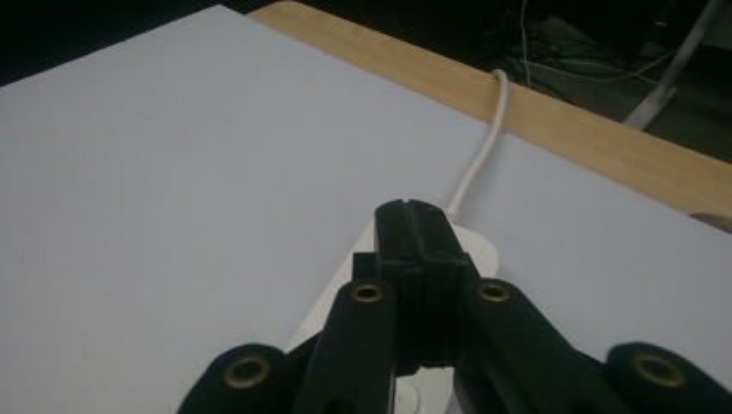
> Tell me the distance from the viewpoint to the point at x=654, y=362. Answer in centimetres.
approximately 5.5 cm
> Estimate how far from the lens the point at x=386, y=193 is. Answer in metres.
approximately 0.249 m
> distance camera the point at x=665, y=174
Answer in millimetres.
approximately 270 mm
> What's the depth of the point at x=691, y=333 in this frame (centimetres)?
approximately 18.3 cm
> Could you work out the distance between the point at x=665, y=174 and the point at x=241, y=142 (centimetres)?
approximately 31.3 cm
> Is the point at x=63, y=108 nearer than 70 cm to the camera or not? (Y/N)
Y
